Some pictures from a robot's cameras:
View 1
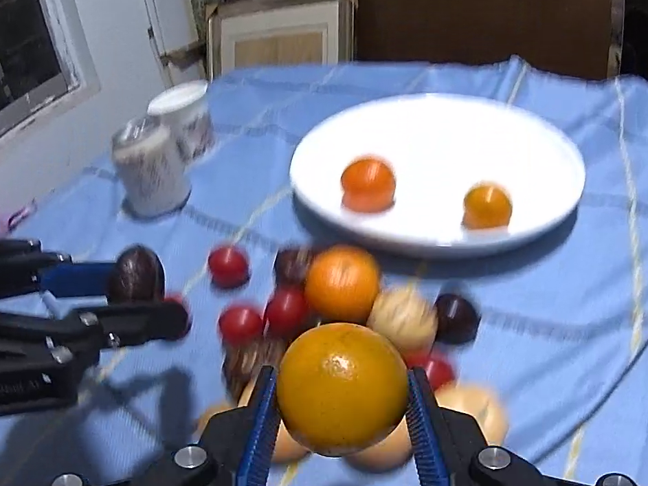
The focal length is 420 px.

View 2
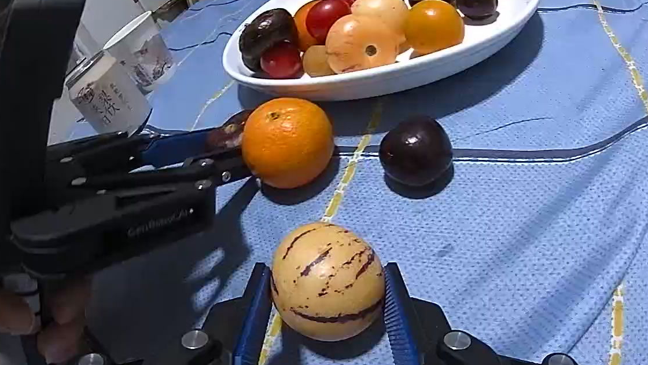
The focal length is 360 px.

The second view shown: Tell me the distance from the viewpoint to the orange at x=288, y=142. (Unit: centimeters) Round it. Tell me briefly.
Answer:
Somewhere near 16 cm.
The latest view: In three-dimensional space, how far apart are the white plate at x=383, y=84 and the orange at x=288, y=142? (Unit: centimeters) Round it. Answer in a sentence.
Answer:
That's roughly 6 cm.
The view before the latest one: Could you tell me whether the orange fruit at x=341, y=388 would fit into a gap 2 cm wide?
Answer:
no
